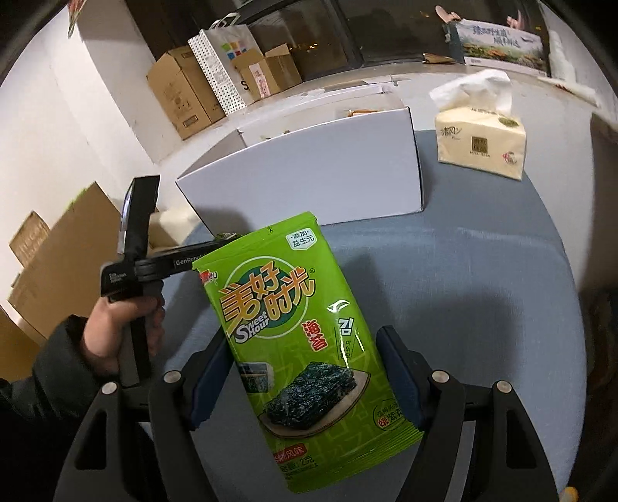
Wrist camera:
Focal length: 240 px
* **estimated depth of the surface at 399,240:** 227 millimeters.
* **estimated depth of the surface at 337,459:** 82 millimeters.
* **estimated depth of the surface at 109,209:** 658 millimeters.
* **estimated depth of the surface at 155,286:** 199 millimeters.
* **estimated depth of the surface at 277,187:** 246 millimeters.
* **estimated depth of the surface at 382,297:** 196 millimeters.
